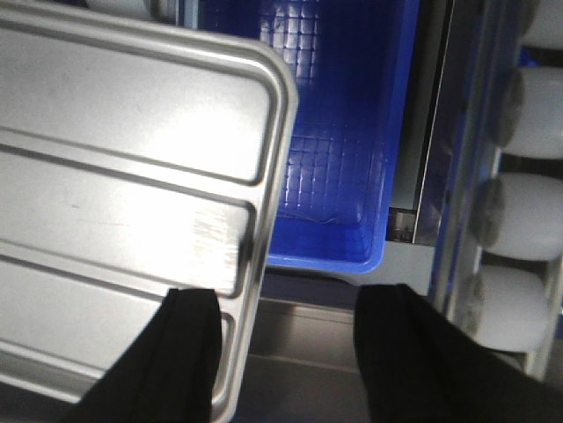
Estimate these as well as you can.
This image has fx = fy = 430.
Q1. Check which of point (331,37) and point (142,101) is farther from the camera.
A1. That's point (331,37).

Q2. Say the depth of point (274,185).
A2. Close to 15 cm.

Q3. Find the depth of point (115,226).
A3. 16 cm, roughly.

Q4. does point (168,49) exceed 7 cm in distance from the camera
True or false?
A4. true

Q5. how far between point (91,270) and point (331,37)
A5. Approximately 55 cm.

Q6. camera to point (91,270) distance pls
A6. Somewhere near 16 cm.

